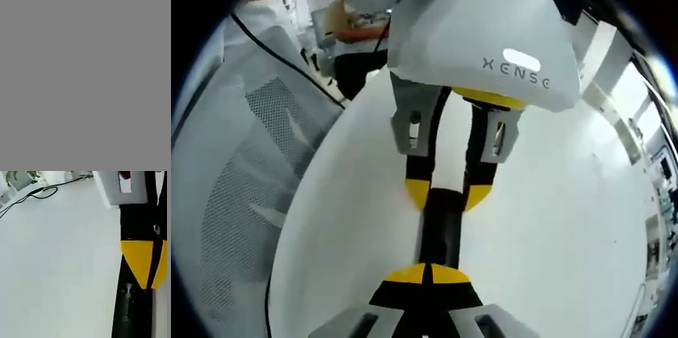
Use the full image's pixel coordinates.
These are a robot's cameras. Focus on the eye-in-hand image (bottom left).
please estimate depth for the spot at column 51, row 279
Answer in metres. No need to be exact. Roughly 0.20 metres from the viewpoint.
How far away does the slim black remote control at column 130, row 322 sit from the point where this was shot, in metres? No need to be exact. Estimated at 0.11 metres.
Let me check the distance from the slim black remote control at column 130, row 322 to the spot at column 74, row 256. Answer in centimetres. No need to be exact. Around 13 centimetres, point to point.
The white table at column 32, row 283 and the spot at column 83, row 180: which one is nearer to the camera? the white table at column 32, row 283
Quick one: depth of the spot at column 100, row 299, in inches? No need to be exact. About 6 inches.
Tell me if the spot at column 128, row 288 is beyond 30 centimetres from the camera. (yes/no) No.
